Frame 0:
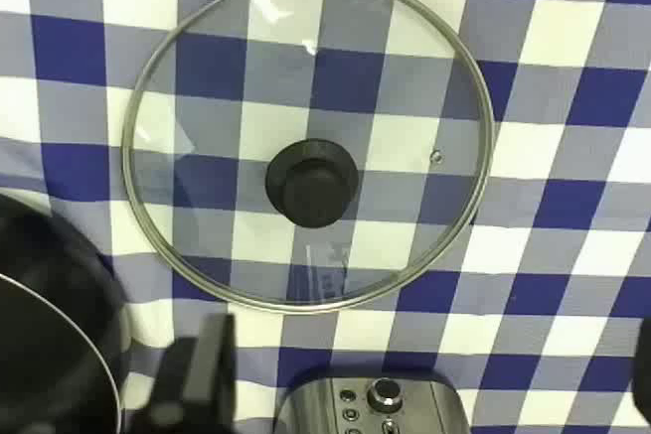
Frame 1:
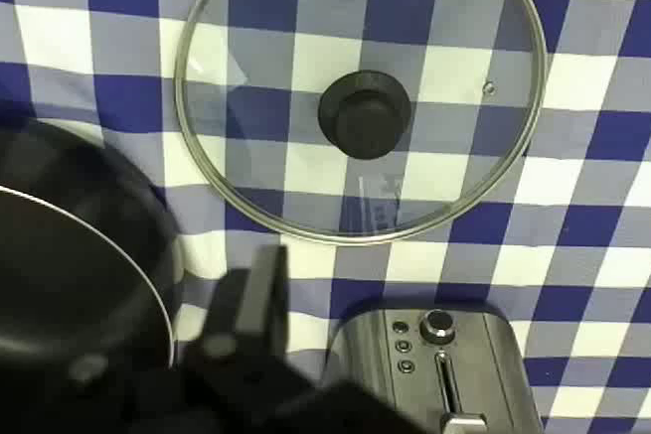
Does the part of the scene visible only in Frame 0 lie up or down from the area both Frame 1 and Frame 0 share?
Up

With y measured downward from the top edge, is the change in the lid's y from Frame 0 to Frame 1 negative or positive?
Negative

